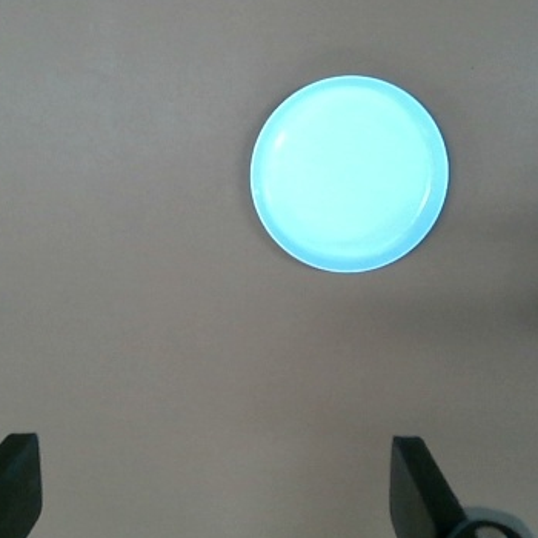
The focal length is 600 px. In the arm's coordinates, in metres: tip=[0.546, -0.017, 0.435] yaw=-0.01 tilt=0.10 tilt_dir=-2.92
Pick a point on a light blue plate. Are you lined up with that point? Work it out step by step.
Light blue plate: at (348, 162)
Going straight down, the gripper lands at: (285, 257)
Offset right in the image ≈ 0.063 m
Offset up in the image ≈ 0.094 m
Image right, in the arm's axes = (cos(yaw), sin(yaw)) = (cos(-0.01), sin(-0.01)) = (1.000, -0.010)
Image up, in the arm's axes = (-sin(yaw), cos(yaw)) = (0.010, 1.000)
Move = offset right * image right + offset up * image up = 0.063 * (1.000, -0.010) + 0.094 * (0.010, 1.000) = (0.064, 0.093) m
New position = tip + move = (0.546, -0.017) + (0.064, 0.093) = (0.610, 0.076) m
Distance to move = sqrt(0.064^2 + 0.093^2) = 0.113 m
Lined up (within 0.02 m)? 0.113 >= 0.02, so no
